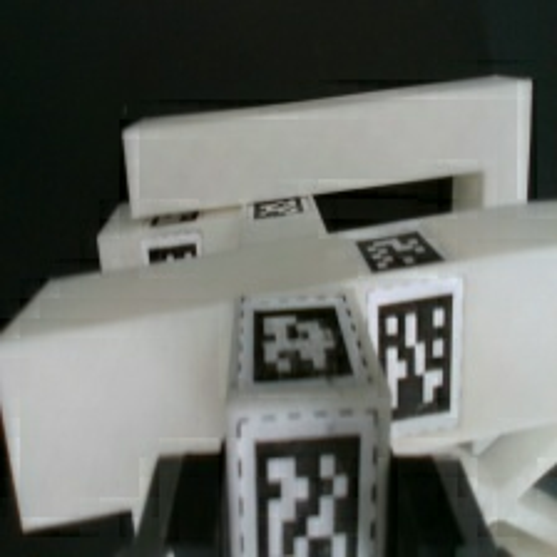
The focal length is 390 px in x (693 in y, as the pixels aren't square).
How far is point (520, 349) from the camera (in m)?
0.112
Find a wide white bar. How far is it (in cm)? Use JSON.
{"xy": [138, 336], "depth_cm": 10.9}
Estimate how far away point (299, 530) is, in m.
0.072
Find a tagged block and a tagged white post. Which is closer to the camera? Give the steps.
Tagged block: pixel (411, 336), depth ≈ 11.0 cm
Tagged white post: pixel (304, 399), depth ≈ 6.9 cm
Depths: 6.9 < 11.0
Closer to the camera: tagged white post
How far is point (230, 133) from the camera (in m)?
0.162
